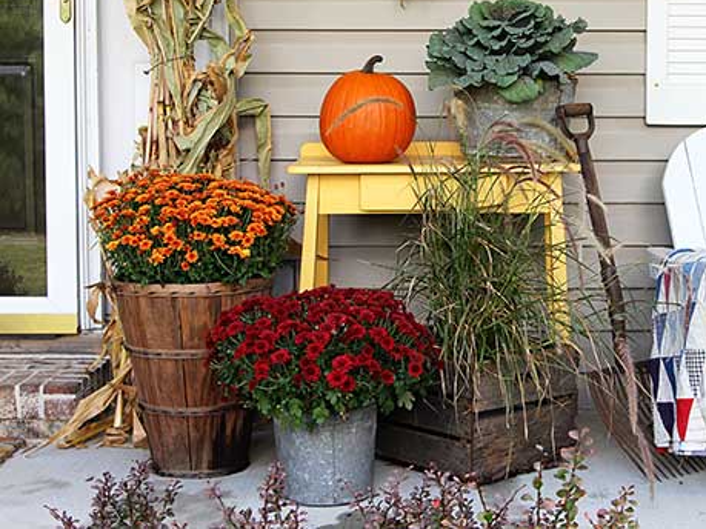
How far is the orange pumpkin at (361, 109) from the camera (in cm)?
322.3
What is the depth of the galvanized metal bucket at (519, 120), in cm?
330.5
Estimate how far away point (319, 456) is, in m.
2.760
